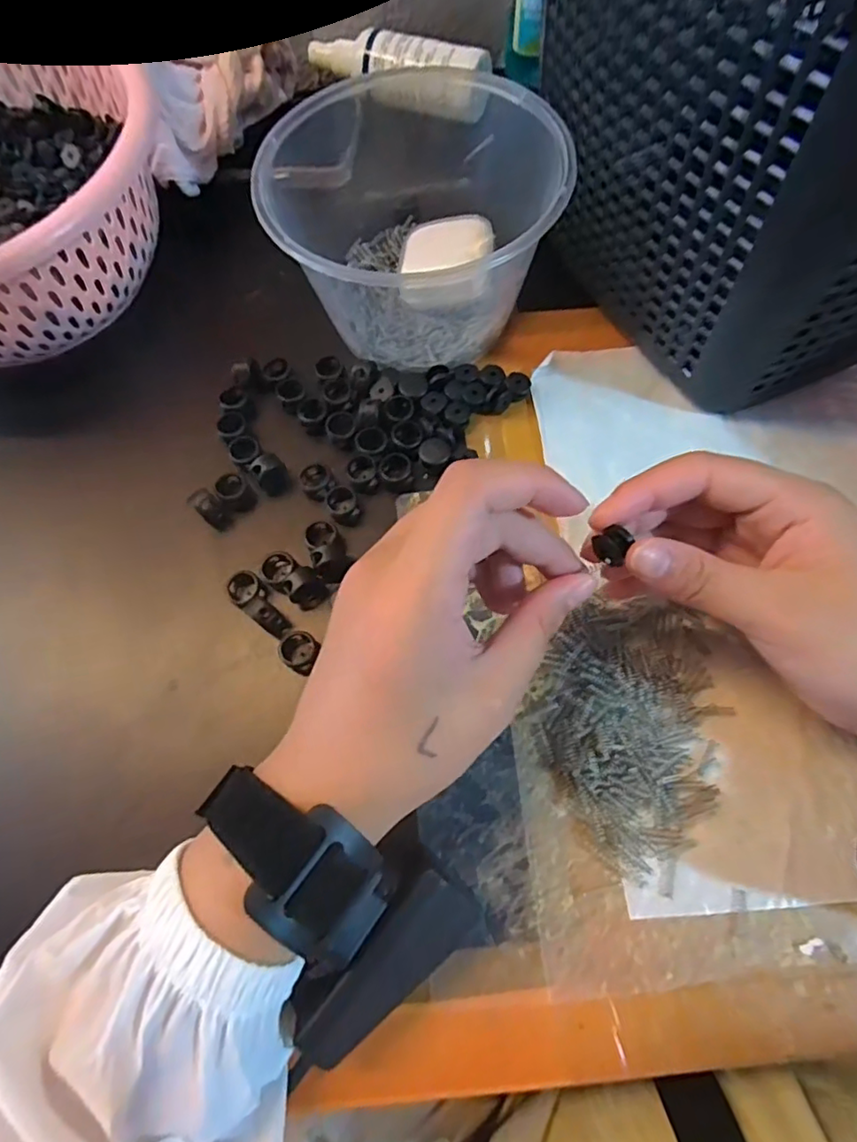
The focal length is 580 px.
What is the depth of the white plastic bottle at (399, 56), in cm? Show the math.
Edges: (308, 53), (487, 90)
Physical size ~ 12.4 cm
Size in the image = sqrt((487 - 308)**2 + (90 - 53)**2) = 183 px
Distance from the camera = focal length * physical size / size in the image = 580 * 12.4 / 183 = 39.3 cm
